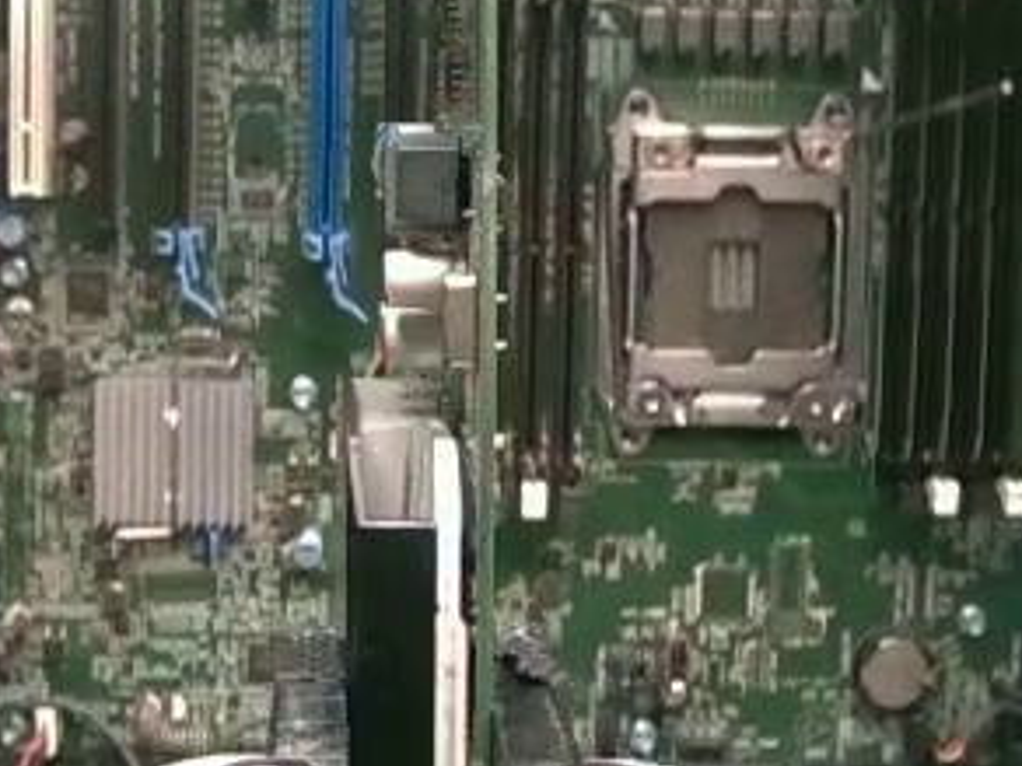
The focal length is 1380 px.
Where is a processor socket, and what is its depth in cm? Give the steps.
Location: (736, 243)
Endpoints: (736, 127), (736, 428)
Span in the image = 428 - 127 = 301 px
Actual span ~ 8.5 cm
Depth = focal length * actual span / span in the image = 1380 * 8.5 / 301 = 39.0 cm
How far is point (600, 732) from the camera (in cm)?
39.9
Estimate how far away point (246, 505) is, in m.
0.389
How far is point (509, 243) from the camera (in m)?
0.388
